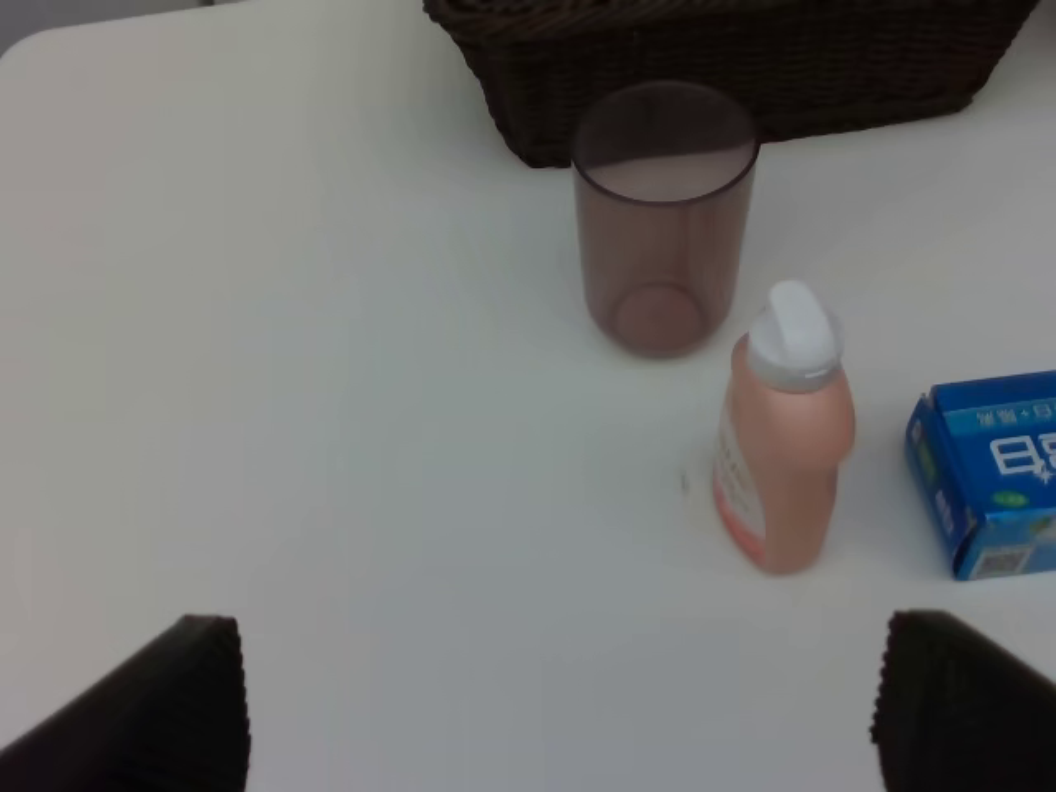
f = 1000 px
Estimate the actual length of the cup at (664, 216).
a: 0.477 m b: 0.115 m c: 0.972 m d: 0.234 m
b
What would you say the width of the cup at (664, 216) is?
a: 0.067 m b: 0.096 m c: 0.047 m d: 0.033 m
a
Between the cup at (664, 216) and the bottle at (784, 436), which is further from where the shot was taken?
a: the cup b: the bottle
a
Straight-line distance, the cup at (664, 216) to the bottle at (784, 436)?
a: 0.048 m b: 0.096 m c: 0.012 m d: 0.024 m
b
